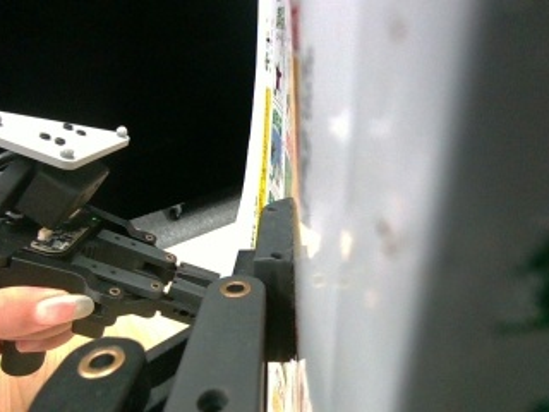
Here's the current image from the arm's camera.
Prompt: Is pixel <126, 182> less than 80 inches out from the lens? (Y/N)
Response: Y

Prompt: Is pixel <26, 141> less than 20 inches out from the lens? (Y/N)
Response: Y

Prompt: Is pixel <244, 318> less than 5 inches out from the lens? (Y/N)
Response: Y

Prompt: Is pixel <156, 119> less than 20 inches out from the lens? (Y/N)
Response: N

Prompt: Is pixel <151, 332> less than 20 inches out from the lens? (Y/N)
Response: Y

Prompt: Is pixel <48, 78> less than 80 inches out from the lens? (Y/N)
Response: Y

